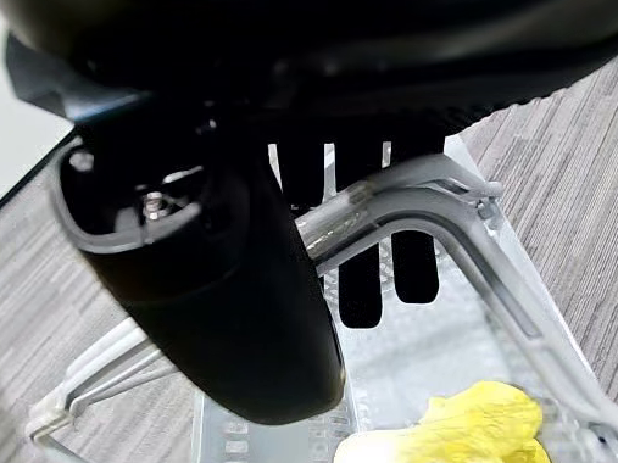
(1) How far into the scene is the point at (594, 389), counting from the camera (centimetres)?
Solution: About 10.7 centimetres.
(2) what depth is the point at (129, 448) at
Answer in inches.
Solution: About 33.2 inches.
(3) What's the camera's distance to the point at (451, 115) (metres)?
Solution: About 0.062 metres.
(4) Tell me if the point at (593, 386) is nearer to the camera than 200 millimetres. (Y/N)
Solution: Y.
